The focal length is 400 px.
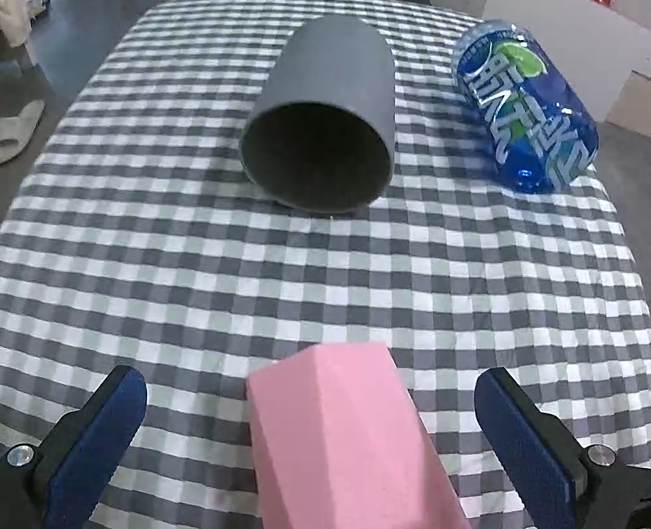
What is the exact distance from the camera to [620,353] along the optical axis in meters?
0.17

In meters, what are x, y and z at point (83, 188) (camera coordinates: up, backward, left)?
(0.044, -0.204, 0.142)

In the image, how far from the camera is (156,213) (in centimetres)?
19.9

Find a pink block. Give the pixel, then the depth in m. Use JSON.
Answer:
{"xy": [365, 502], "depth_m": 0.095}

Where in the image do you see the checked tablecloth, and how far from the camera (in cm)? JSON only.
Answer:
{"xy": [193, 279], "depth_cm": 18.1}

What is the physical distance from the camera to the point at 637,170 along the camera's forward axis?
108.6cm

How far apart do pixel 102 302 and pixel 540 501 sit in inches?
7.33

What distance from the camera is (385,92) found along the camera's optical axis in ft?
0.60

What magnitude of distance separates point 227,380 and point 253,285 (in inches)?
1.79

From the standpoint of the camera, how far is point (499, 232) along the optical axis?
0.678 ft

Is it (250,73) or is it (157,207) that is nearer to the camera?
(157,207)

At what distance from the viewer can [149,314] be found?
0.556 ft

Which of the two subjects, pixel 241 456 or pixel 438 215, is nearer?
pixel 241 456

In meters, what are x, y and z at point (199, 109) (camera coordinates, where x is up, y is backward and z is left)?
(0.103, -0.246, 0.083)

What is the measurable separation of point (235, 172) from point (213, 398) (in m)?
0.12

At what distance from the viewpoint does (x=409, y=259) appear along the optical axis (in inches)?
7.68

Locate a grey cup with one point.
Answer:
[325,115]

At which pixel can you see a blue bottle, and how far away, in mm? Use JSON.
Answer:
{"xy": [529, 102], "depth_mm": 182}

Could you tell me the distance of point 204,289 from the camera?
17.9 cm

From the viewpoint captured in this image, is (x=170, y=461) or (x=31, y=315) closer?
(x=170, y=461)

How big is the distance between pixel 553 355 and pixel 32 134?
1.33 metres
